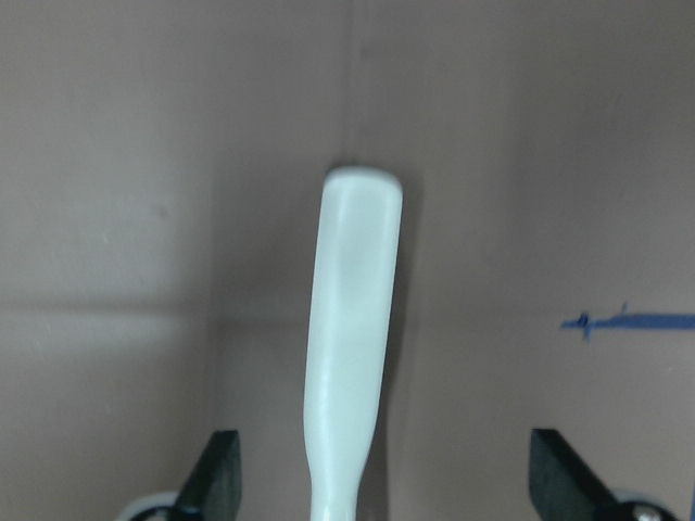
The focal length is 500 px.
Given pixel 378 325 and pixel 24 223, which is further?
pixel 24 223

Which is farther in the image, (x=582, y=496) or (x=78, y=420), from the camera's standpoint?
(x=78, y=420)

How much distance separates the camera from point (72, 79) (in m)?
0.305

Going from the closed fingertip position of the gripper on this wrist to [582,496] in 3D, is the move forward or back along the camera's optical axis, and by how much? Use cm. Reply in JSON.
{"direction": "back", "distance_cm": 4.7}

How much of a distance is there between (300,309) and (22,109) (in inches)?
8.22

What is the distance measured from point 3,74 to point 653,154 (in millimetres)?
419

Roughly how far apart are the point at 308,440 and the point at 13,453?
0.640 ft

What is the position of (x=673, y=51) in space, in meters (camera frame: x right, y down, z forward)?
(0.218, -0.142, 0.337)

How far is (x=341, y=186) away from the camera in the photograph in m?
0.288

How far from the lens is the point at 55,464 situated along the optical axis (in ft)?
1.057

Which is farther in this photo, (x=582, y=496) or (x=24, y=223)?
(x=24, y=223)

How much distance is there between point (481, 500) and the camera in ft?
1.134

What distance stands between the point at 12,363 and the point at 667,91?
463 millimetres

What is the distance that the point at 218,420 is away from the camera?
0.329m

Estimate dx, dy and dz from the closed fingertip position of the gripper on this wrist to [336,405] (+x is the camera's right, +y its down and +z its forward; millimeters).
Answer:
(-20, 22, 120)

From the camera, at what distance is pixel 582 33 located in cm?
33.0

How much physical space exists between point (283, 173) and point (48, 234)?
150 mm

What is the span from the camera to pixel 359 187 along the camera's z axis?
11.27 inches

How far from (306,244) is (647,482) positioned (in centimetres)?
29.8

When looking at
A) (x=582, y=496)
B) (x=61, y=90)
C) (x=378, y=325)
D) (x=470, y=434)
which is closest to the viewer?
(x=582, y=496)

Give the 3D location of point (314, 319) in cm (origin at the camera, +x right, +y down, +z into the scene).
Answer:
(-2.0, 3.3, 28.7)

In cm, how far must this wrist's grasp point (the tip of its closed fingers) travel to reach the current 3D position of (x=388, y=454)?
18.8

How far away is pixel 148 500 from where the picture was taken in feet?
1.076

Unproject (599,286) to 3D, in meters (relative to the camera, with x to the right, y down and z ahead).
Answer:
(0.171, 0.016, 0.346)

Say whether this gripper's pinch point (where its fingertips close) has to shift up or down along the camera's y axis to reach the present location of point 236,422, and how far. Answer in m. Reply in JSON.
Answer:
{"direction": "down", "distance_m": 0.048}

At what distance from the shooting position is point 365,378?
279mm

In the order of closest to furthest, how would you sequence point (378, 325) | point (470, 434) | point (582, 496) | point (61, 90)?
point (582, 496) → point (378, 325) → point (61, 90) → point (470, 434)
